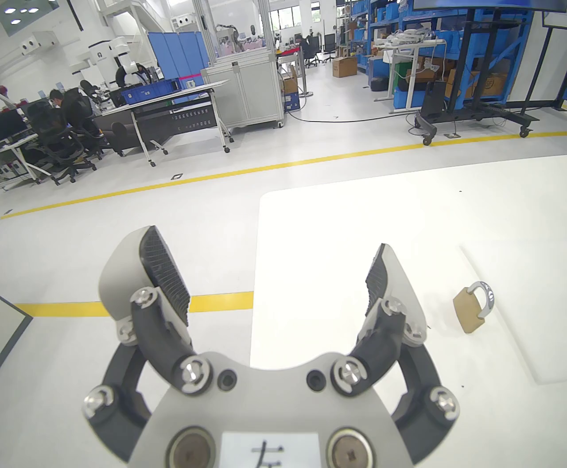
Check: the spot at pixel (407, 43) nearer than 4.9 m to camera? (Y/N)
Y
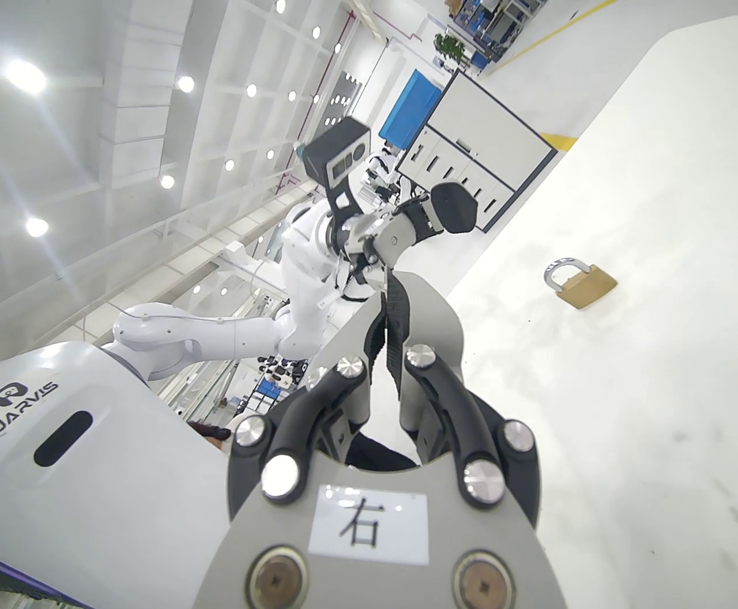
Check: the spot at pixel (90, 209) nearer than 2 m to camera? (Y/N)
N
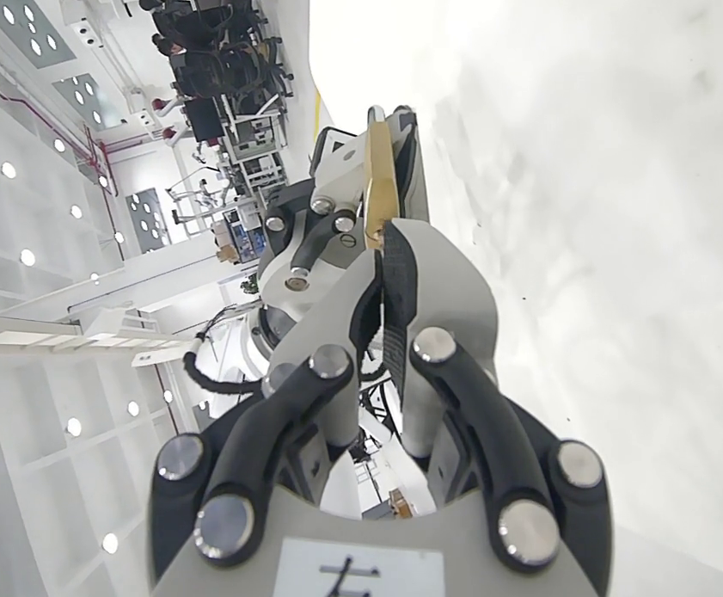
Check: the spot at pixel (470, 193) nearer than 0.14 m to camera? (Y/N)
N
